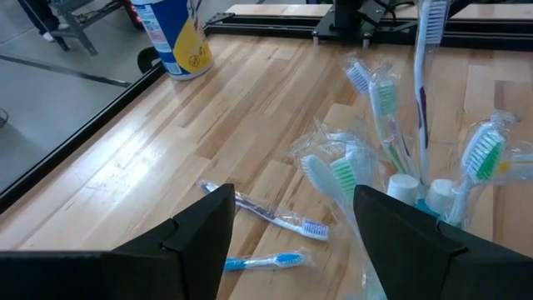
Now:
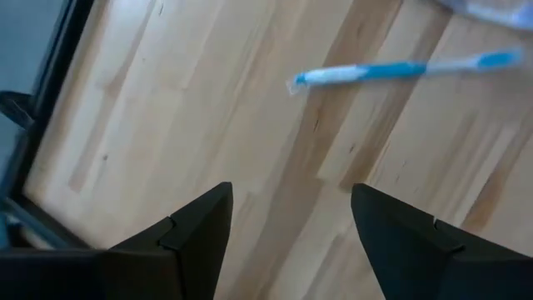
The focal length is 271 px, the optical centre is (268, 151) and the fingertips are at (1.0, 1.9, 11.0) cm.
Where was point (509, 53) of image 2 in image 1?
[300, 255]
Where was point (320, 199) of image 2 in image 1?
out of view
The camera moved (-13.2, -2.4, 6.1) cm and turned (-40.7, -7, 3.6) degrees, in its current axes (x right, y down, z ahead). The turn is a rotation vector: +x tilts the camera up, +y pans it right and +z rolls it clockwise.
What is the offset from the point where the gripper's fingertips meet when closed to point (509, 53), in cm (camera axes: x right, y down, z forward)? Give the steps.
Match in image 1: (300, 255)
Lens distortion: small
With the camera's turn undone = (300, 255) rotated by (40.7, 7, -3.6) degrees = (336, 50)
Disparity in x = 336 - 509 = -173 px
Pixels from centre = 336 - 268 = 68 px
Depth = (focal length · move right - pixels from centre · move ahead) / disparity = (271 · (-13.2) - 68 · 6.1) / (-173) = (-3577.2 - 414.8) / (-173) = -3992 / (-173) = 23.1 cm
Right of the camera ≈ 20.9 cm
Down from the camera ≈ -8.5 cm
Offset = (right, down, depth) - fingertips = (20.9, -8.5, 23.1) - (1.0, 1.9, 11.0) = (19.9, -10.4, 12.1) cm
Between the fingers? no
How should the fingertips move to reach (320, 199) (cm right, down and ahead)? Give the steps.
Match in image 1: out of view, so can't triangulate
Depth by eye ≈ 27.0 cm
Right of the camera = (x - centre x) · depth / focal length = (320 - 268) · 27.0 / 271 = 5.2 cm
Down from the camera = (y - centre y) · depth / focal length = (199 - 151) · 27.0 / 271 = 4.8 cm
Offset = (right, down, depth) - fingertips = (5.2, 4.8, 27.0) - (1.0, 1.9, 11.0) = (4.2, 2.9, 16.0) cm
Between the fingers? no
